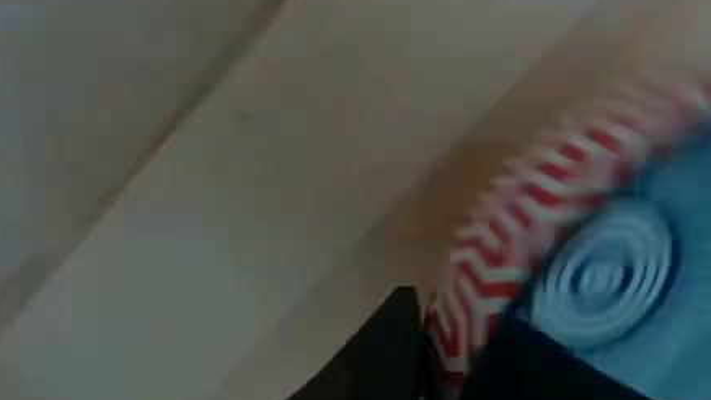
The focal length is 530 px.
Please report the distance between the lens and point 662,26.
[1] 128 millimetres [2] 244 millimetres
1
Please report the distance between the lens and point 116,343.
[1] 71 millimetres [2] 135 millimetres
2
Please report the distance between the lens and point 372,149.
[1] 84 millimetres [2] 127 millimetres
2
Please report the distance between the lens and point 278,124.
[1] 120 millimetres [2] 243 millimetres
1
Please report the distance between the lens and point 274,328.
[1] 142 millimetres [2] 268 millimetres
1
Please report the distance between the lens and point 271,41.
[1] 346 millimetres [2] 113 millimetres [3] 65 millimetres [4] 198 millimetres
2
